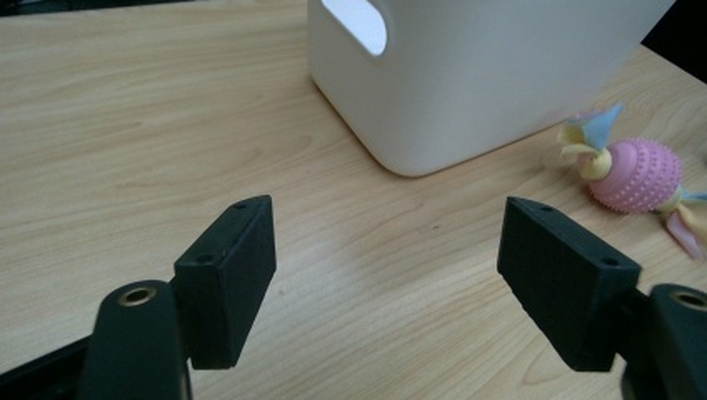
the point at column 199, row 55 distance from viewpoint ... 338 mm
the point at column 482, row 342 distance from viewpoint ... 216 mm
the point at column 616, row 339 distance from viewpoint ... 69 mm
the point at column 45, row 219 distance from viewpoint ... 221 mm
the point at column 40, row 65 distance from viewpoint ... 298 mm
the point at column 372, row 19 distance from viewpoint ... 348 mm
